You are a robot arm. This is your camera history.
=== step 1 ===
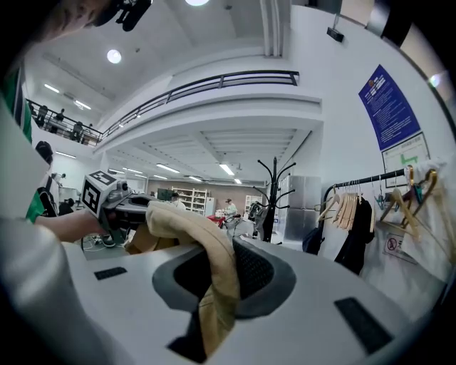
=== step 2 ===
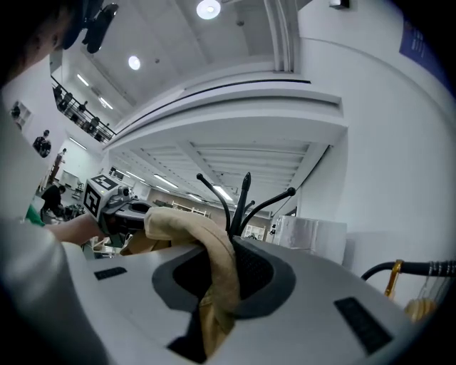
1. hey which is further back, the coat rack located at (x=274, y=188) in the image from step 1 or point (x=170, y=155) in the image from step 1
Point (x=170, y=155) in the image from step 1.
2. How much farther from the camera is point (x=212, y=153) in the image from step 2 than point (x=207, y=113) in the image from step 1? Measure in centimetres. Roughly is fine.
62cm.
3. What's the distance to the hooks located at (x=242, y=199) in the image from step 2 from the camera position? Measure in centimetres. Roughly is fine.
~35cm.
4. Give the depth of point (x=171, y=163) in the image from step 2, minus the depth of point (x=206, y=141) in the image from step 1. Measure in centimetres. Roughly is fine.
61cm.
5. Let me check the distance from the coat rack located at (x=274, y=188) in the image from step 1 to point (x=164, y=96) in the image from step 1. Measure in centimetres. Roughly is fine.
~317cm.
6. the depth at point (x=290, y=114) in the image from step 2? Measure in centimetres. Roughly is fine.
~68cm.
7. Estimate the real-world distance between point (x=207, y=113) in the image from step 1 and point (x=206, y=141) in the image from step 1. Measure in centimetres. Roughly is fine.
~101cm.
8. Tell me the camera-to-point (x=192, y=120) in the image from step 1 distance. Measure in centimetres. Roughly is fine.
~137cm.
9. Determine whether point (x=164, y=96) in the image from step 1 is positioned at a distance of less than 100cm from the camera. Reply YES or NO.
NO.
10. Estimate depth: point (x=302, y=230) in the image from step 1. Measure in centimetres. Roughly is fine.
~90cm.
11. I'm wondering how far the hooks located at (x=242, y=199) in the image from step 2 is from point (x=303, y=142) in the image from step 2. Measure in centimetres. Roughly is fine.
~132cm.
